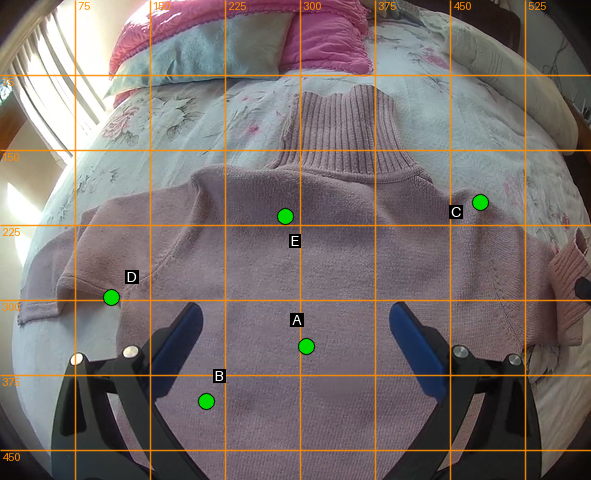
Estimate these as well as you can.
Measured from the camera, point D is 0.204 m away.
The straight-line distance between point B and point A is 0.111 m.
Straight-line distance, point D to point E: 0.236 m.
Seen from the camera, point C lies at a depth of 0.183 m.
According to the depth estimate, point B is 0.160 m from the camera.
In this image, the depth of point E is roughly 0.225 m.
